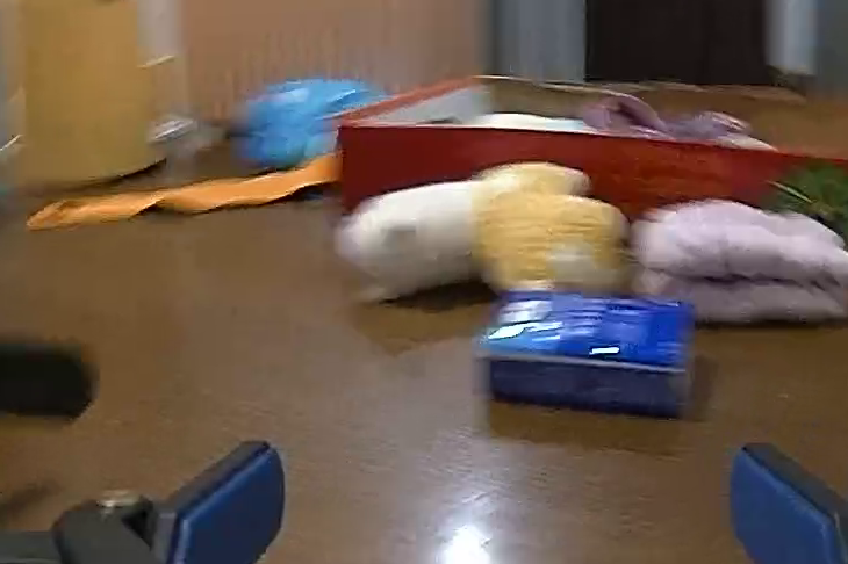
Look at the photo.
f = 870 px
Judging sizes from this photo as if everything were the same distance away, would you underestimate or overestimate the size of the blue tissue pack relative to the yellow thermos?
Overestimate
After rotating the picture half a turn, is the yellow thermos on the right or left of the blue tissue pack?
Right
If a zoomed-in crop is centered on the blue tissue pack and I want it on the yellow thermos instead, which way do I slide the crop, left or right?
Left
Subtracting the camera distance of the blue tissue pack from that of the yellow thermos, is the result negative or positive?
Positive
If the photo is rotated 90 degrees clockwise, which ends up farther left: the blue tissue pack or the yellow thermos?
The blue tissue pack
